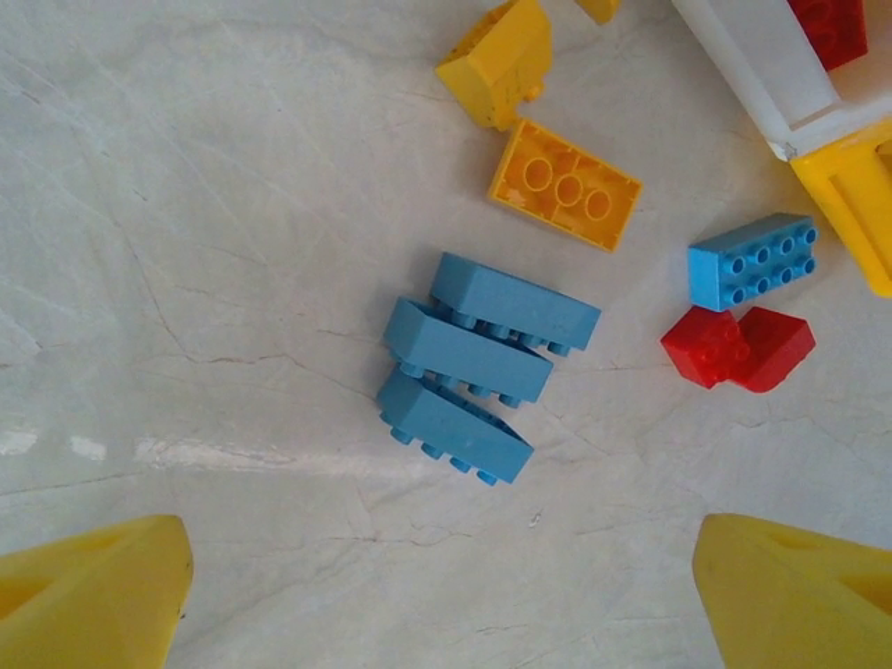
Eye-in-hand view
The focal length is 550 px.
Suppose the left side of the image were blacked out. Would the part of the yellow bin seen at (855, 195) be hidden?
no
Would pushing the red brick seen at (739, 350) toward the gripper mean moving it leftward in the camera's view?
yes
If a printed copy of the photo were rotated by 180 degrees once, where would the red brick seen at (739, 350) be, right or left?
left
